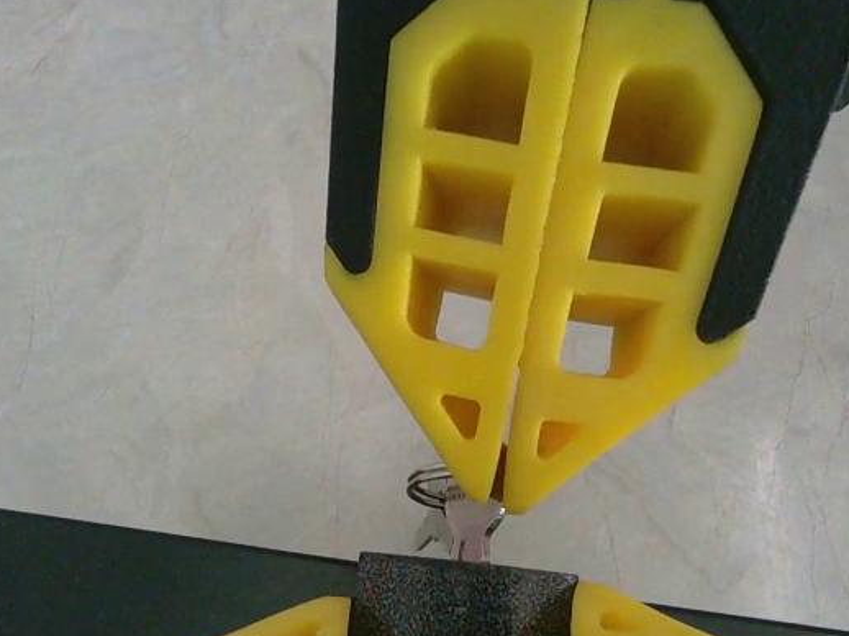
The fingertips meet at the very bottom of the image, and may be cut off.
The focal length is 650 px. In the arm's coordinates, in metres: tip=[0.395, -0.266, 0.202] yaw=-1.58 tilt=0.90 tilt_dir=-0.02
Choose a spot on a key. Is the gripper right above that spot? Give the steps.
Key: pixel (474, 525)
Going straight down, the gripper lands at: (456, 632)
Error right in the picture ≈ 0.003 m
Error up in the picture ≈ 0.015 m
Picture right, in the arm's axes = (cos(yaw), sin(yaw)) = (cos(-1.58), sin(-1.58)) = (-0.009, -1.000)
Picture up, in the arm's axes = (-sin(yaw), cos(yaw)) = (1.000, -0.009)
Move = error right * picture right + error up * picture up = 0.003 * (-0.009, -1.000) + 0.015 * (1.000, -0.009) = (0.015, -0.003) m
Goal = tip + move = (0.395, -0.266) + (0.015, -0.003) = (0.410, -0.269) m
Length of the move = sqrt(0.015^2 + (-0.003)^2) = 0.015 m
Lined up (within 0.02 m)? 0.015 < 0.02, so yes
